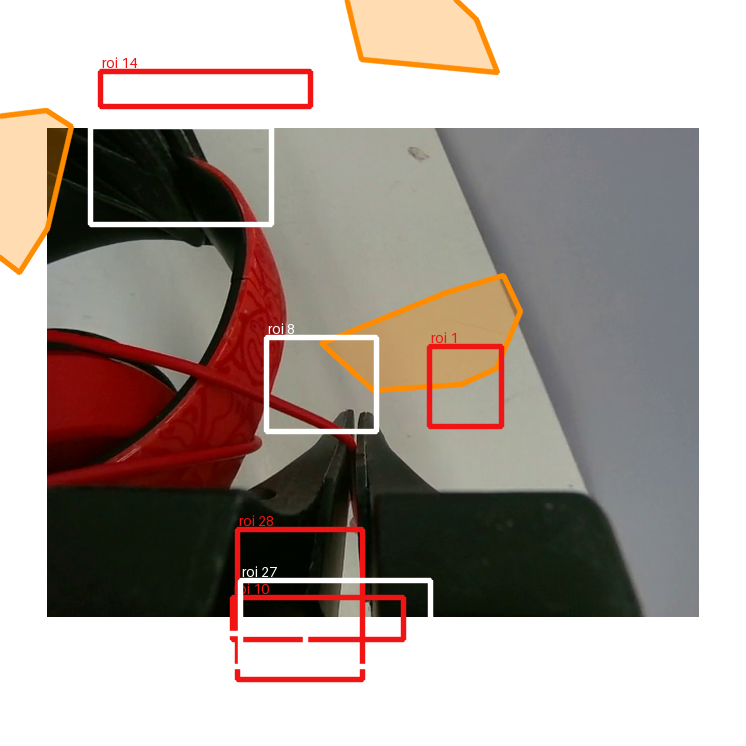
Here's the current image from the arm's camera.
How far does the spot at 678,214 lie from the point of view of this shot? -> It's roughly 362 mm from the lens.
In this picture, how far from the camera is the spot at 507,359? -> Estimated at 517 mm.
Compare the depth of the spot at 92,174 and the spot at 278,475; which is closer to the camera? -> The nearer one is the spot at 278,475.
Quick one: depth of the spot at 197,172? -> 153 mm, roughly.
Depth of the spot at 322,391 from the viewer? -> It's 431 mm away.
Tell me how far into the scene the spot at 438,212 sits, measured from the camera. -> Roughly 558 mm.
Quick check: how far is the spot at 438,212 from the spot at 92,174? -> Around 472 mm.
